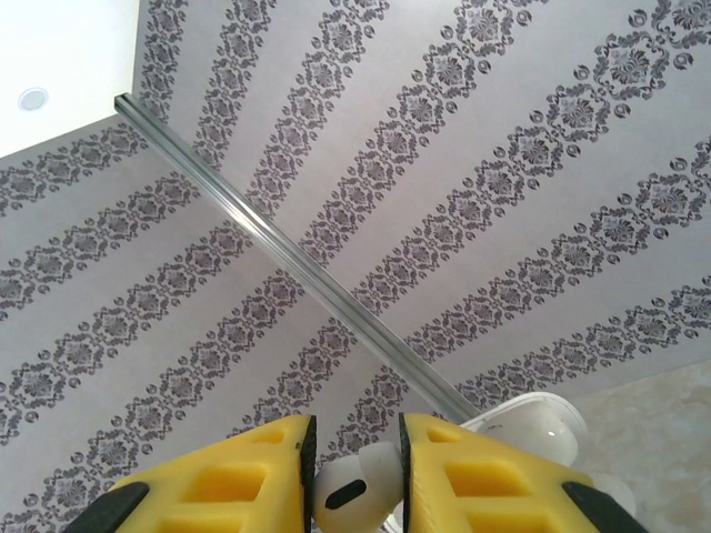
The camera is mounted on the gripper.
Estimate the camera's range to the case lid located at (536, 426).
0.113 m.

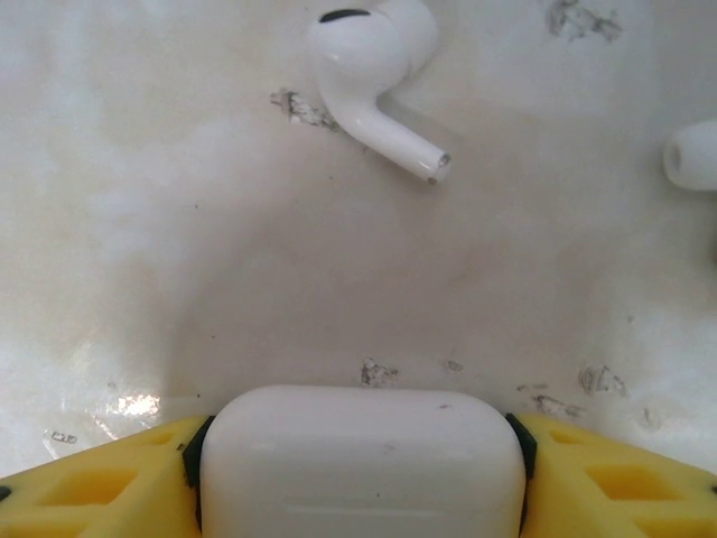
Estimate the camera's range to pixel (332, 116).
0.083 m.

